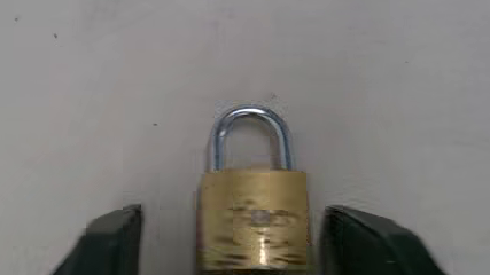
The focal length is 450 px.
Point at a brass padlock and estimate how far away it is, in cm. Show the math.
Pixel: (254, 209)
Opposite edges: (201, 191), (306, 191)
Apparent span = 306 - 201 = 105 px
Actual span: about 2.2 cm
Distance = focal length * actual span / apparent span = 450 * 2.2 / 105 = 9.4 cm
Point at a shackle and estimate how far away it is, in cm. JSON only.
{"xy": [256, 111], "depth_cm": 10.7}
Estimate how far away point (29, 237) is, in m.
0.11
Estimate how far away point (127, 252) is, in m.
0.09
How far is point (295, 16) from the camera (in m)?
0.12
